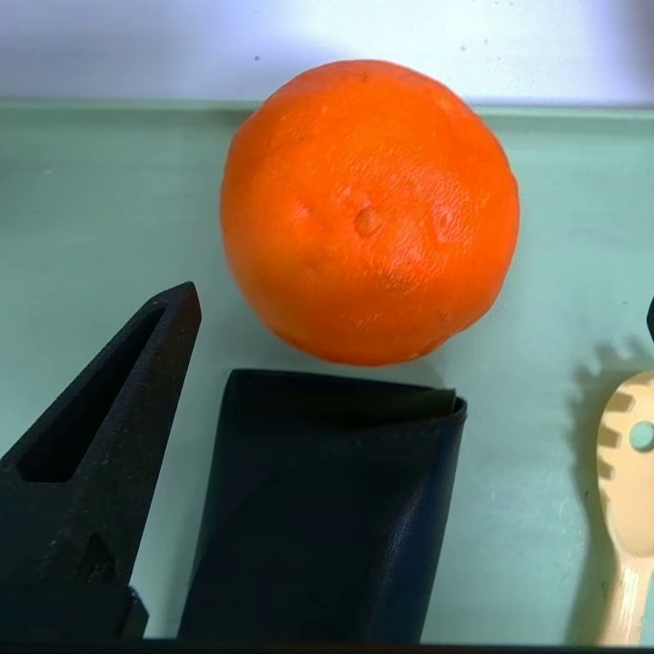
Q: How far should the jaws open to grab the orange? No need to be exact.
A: 0.06 metres.
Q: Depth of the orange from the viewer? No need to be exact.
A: 0.11 metres.
